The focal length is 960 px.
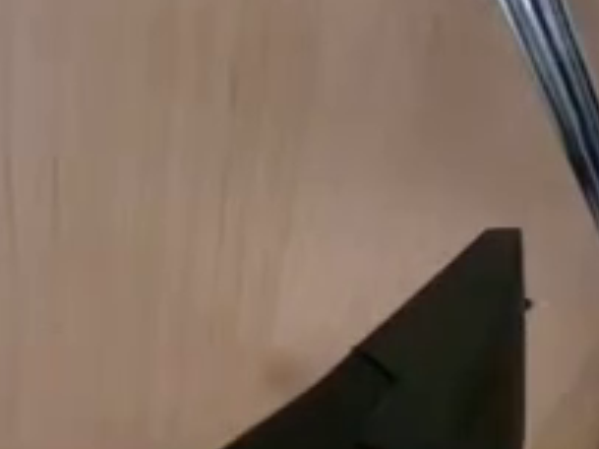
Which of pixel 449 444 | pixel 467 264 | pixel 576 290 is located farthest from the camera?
pixel 576 290

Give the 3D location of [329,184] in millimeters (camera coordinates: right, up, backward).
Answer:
(4, 5, -128)

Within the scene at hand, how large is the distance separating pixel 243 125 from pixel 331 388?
0.061m

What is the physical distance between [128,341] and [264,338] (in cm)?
2.0

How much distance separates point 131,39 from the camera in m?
0.126

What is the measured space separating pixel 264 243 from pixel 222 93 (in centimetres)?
2.1

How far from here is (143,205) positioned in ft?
0.448

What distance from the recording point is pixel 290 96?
12.4 centimetres

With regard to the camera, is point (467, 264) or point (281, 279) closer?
point (467, 264)

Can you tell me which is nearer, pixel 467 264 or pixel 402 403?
pixel 402 403

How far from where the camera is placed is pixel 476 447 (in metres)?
0.069

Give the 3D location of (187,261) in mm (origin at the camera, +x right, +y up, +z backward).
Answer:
(-14, -5, -138)

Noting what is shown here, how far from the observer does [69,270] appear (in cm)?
14.4

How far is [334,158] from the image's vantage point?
12.6 cm

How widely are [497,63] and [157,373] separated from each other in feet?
0.221

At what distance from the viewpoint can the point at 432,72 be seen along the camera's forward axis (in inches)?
4.60

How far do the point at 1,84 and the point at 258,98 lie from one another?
34 millimetres

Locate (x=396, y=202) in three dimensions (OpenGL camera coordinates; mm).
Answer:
(13, 3, -126)

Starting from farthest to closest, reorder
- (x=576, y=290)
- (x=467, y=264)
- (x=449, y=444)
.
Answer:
(x=576, y=290)
(x=467, y=264)
(x=449, y=444)

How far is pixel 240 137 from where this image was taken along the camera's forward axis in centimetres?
12.8

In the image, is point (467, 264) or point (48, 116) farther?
point (48, 116)

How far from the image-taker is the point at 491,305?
0.084 m
